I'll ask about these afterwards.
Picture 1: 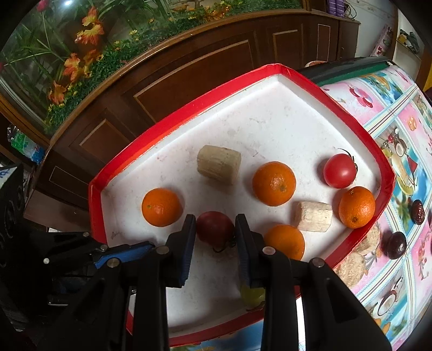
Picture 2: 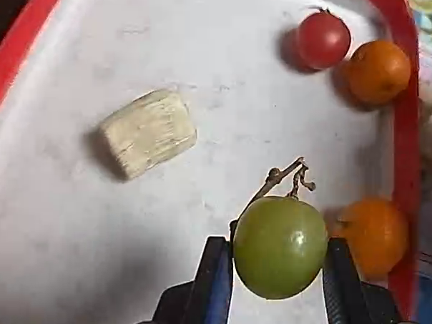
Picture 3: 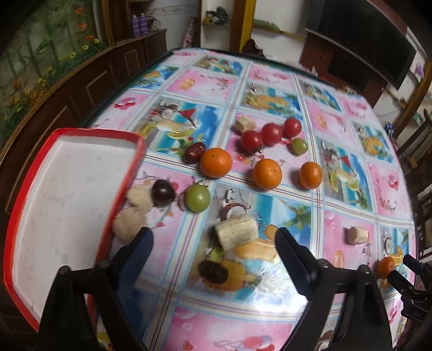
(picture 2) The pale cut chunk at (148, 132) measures four centimetres across.
